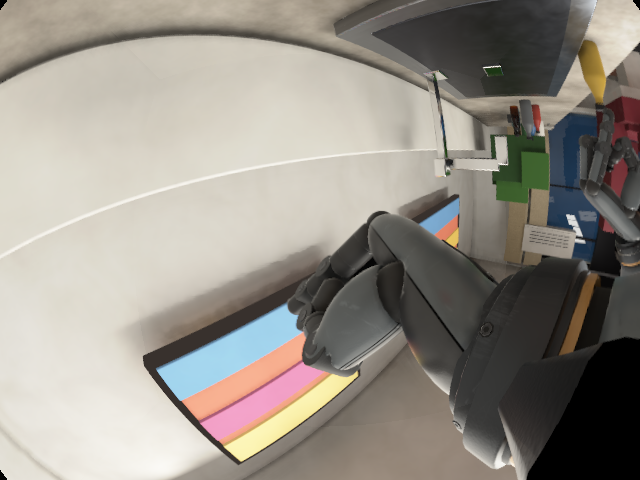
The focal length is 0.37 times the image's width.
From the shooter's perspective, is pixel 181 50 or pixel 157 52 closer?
pixel 157 52

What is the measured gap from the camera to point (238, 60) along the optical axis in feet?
1.10

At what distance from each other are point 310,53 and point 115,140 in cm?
44.7

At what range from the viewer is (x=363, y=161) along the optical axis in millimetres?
1259

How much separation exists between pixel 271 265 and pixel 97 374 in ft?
2.84

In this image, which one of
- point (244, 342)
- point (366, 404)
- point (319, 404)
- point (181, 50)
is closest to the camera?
point (181, 50)

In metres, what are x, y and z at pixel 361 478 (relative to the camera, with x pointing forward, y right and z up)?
(0.953, 0.265, -1.525)

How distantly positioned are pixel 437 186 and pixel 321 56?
194.3cm

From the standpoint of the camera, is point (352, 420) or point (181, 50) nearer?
point (181, 50)

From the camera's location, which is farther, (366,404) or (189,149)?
(366,404)

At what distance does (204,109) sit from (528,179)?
1.87 metres

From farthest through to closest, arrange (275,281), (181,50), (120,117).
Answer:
1. (275,281)
2. (181,50)
3. (120,117)

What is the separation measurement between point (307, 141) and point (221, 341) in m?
0.65

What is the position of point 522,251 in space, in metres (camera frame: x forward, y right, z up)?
(2.606, 2.985, -0.169)

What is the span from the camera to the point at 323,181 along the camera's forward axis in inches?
42.79

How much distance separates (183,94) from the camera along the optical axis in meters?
0.29

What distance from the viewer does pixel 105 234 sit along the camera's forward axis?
523 millimetres

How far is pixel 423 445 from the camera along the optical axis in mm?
1086

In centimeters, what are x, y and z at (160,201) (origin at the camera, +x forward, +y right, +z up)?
(63.8, -51.2, 12.4)

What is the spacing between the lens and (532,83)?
474mm

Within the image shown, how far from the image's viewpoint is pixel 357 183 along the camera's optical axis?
49.19 inches

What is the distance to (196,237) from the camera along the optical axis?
74.1 cm

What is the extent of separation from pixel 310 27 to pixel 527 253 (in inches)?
150.43
